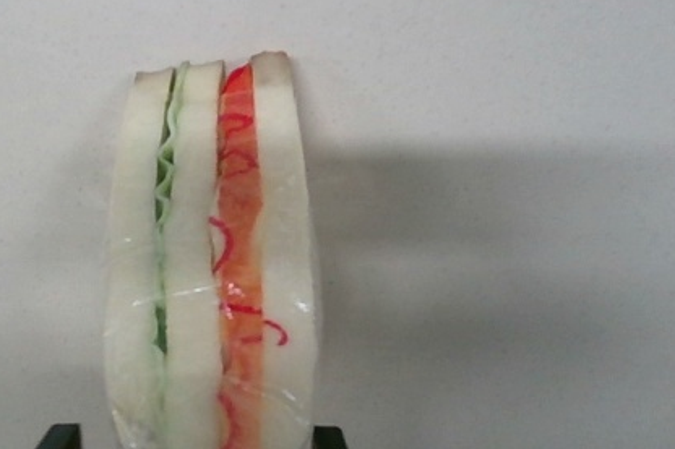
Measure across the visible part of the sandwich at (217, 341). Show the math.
Actual size ≈ 4.5 cm
Edge pixels: (104, 341), (318, 341)
Size in pixels = 318 − 104 = 214 px
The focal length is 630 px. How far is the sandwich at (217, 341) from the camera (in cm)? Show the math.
Depth = focal length × actual size / size in pixels = 630 × 4.5 / 214 = 13.2 cm
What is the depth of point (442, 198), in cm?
19.7
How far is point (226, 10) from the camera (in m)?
0.18
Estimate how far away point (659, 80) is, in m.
0.18
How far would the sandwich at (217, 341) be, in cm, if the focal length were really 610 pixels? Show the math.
Depth = focal length × actual size / size in pixels = 610 × 4.5 / 214 = 12.8 cm
